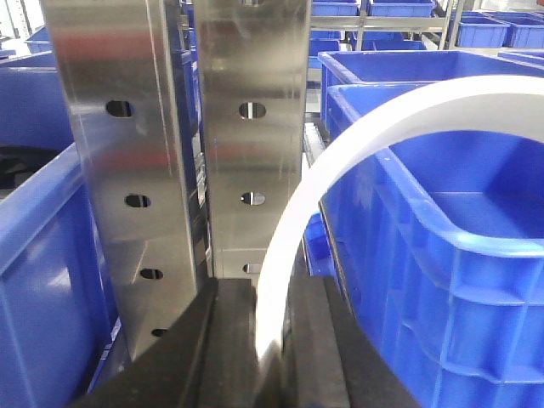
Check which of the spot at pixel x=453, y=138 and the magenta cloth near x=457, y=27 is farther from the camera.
magenta cloth not found

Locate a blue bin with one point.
x=400, y=323

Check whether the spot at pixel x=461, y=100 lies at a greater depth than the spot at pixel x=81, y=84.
no

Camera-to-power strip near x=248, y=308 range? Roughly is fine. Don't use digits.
no power strip visible

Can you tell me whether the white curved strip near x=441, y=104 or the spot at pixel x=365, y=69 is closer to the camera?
the white curved strip near x=441, y=104

